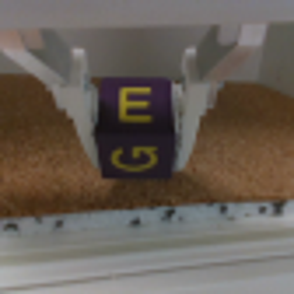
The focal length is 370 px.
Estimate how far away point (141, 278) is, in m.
0.152
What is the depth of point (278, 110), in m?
0.365
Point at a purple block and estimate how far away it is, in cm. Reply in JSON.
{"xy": [134, 131], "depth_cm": 16.3}
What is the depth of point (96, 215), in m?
0.174
